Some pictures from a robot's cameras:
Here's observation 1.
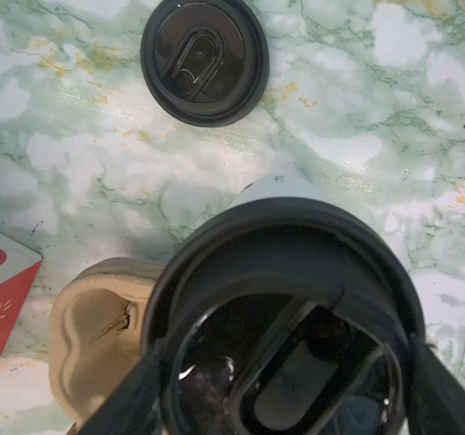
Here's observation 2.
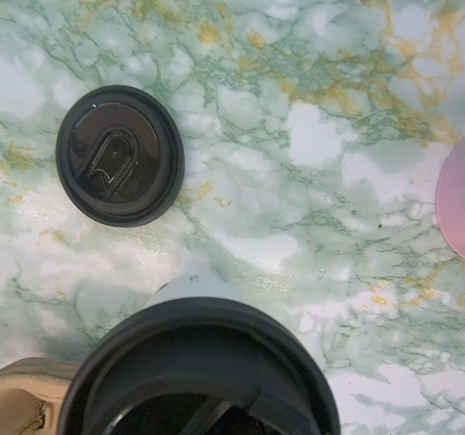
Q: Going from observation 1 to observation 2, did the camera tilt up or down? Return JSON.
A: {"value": "up"}
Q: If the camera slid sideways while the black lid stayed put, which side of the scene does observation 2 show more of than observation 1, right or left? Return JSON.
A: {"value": "right"}
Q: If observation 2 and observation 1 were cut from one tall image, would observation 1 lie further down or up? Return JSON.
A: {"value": "down"}
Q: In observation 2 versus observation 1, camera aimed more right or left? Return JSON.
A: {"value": "right"}
